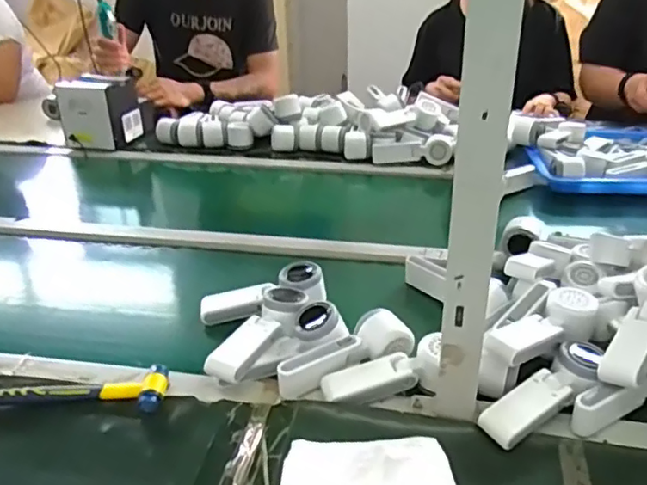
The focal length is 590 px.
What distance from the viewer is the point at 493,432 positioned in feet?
1.90

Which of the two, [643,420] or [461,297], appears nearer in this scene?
[461,297]

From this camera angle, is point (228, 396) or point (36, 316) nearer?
point (228, 396)

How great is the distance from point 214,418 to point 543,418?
34.6cm

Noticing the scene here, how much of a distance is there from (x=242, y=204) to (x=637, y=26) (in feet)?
4.30

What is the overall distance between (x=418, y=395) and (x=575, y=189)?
65.3 cm

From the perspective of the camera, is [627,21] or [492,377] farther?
[627,21]

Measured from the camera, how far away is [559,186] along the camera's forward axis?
111.8 cm

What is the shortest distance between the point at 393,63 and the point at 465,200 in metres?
2.25

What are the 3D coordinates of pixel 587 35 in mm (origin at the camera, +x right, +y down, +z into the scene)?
(777, -610, 1713)

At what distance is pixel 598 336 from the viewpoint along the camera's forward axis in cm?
68.8

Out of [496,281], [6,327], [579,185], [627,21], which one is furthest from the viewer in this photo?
[627,21]

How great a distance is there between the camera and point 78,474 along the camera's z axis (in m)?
0.60

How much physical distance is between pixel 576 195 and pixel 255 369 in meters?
0.78

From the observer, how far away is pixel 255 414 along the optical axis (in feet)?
2.13

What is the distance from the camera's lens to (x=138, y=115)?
4.721 ft

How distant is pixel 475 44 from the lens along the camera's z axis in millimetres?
439

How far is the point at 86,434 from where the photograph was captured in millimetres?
626

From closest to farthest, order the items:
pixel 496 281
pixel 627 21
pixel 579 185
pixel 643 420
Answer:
pixel 643 420, pixel 496 281, pixel 579 185, pixel 627 21

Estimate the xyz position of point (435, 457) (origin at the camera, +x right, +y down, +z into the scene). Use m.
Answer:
(0.100, 0.192, 0.525)

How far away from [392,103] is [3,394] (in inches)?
38.74

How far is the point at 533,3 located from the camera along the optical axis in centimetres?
160.7

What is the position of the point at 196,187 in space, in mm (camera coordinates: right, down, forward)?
(-399, -173, 1893)
